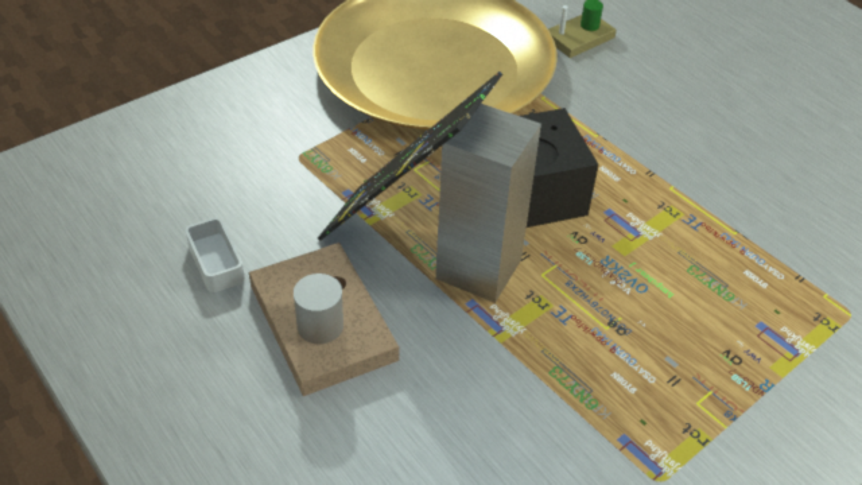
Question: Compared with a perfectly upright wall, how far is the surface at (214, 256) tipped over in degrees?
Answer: 90 degrees

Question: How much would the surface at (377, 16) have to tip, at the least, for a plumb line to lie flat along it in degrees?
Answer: 65 degrees

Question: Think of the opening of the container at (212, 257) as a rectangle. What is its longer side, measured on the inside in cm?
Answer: 6.0 centimetres

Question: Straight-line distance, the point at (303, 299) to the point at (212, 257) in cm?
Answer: 14.4 centimetres

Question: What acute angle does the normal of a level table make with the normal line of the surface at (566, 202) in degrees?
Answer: 90 degrees

